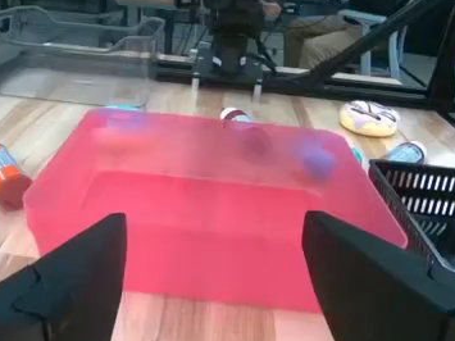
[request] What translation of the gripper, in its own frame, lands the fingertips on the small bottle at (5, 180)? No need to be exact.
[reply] 16 cm left, 8 cm down and 23 cm forward
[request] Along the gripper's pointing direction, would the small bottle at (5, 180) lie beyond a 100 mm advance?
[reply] yep
